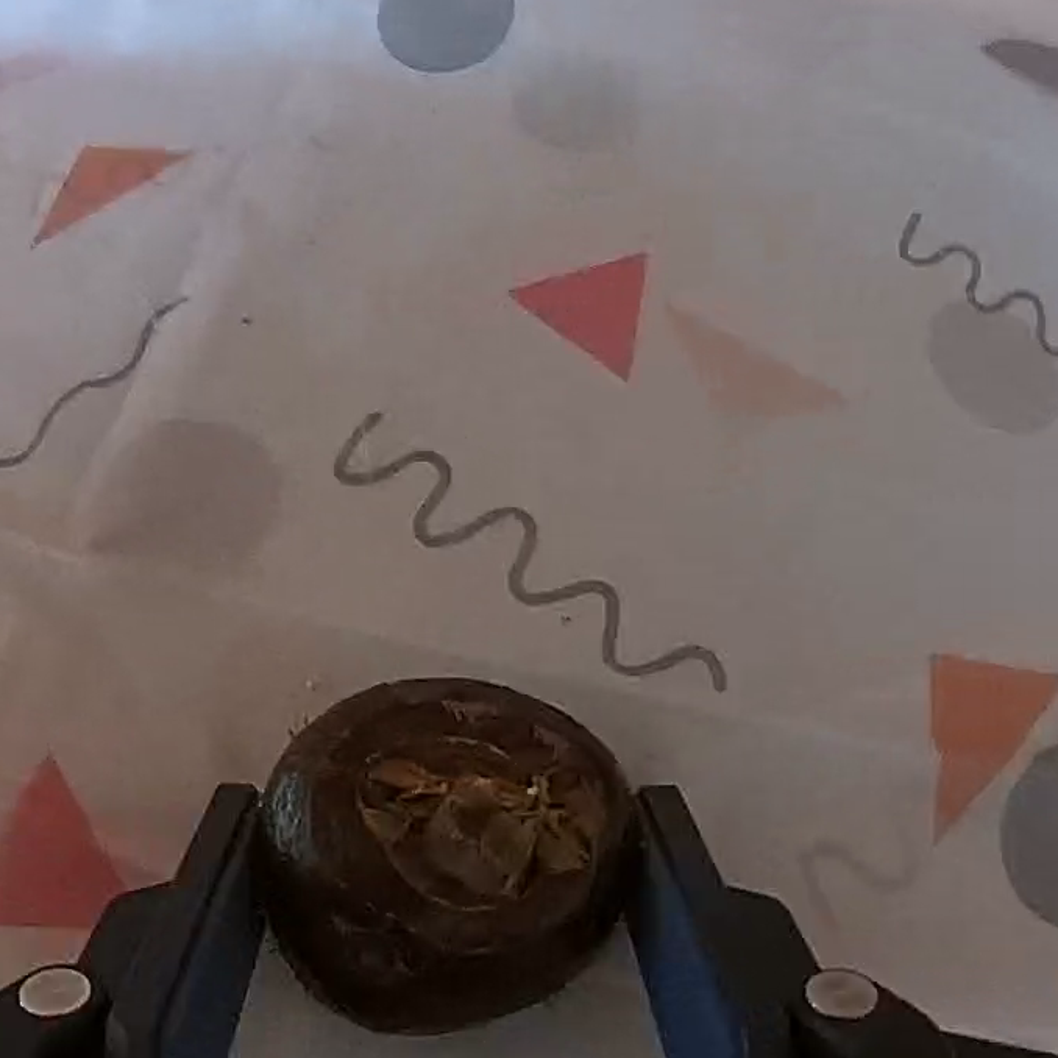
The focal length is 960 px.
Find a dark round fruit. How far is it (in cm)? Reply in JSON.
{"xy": [451, 834], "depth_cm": 10.3}
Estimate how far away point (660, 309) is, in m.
0.164
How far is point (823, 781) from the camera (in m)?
0.126
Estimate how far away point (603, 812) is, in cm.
10.7
